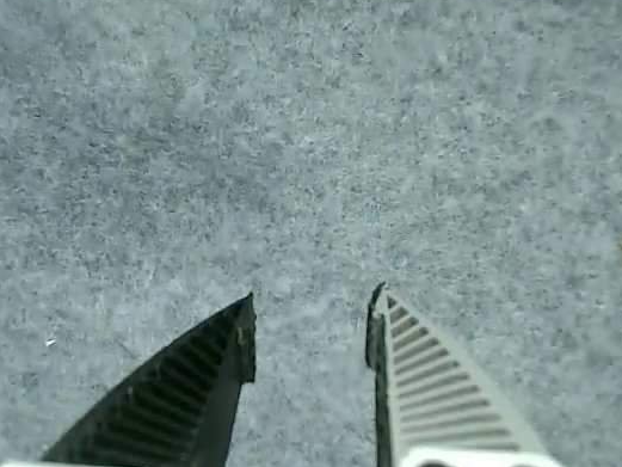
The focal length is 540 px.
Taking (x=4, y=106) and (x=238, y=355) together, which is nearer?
(x=238, y=355)

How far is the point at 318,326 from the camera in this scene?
0.171 metres

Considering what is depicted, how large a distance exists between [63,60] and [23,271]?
70 mm

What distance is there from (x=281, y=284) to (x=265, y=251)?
0.038 feet

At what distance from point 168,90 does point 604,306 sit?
0.150 metres

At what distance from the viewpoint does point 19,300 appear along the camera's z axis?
6.92 inches

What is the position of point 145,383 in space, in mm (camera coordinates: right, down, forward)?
(-31, 28, 99)

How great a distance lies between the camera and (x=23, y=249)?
0.175 meters

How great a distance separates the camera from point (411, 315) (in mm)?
120

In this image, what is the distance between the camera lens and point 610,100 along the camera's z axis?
16.5 cm

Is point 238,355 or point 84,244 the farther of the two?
point 84,244

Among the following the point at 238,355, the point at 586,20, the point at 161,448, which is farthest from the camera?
the point at 586,20

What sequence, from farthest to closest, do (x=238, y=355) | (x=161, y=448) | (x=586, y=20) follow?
1. (x=586, y=20)
2. (x=238, y=355)
3. (x=161, y=448)

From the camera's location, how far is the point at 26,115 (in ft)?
0.560

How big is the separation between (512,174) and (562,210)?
0.72 inches

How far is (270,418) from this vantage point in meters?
0.173

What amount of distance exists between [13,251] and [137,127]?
0.059 metres

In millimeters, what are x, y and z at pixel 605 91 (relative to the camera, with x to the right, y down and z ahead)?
(87, -42, 165)

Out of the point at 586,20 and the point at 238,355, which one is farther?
the point at 586,20

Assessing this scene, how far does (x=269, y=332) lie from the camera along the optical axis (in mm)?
172

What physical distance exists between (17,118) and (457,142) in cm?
14.0

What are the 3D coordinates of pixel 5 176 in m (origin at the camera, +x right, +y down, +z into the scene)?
(-0.100, -0.019, 0.173)

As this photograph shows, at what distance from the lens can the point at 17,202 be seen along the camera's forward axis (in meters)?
0.174
